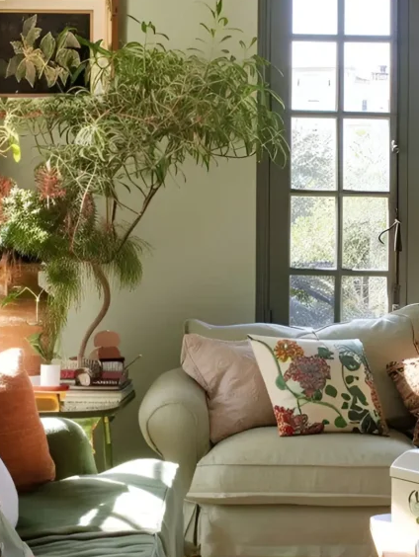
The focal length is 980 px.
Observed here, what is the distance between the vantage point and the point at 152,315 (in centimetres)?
440

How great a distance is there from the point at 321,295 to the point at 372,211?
1.45ft

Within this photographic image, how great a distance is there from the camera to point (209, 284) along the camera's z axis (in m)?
4.41

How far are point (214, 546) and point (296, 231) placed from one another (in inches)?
63.2

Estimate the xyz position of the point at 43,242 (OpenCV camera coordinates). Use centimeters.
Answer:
(-60, -13, 354)

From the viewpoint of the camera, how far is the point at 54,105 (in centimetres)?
394

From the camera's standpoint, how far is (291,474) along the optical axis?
333cm

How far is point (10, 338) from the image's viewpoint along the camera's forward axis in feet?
11.7

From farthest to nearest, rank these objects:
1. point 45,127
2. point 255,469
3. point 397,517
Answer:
point 45,127, point 255,469, point 397,517

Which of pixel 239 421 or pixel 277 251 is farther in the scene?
pixel 277 251

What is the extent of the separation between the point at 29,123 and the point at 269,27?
1.16m

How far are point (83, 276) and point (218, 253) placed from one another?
24.8 inches

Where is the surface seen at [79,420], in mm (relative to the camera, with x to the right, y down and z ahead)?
(-459, 501, 3455)

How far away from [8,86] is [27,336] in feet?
4.43

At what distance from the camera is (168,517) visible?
2472 millimetres

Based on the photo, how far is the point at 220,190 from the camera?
4400mm

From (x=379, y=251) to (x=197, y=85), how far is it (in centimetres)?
123

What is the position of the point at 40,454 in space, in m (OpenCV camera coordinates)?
(-0.46, 0.48, 2.65)

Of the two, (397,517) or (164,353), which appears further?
(164,353)

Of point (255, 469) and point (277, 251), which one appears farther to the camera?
point (277, 251)

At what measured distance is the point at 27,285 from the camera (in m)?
3.63

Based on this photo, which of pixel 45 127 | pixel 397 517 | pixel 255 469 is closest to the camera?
pixel 397 517

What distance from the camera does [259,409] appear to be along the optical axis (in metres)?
3.68
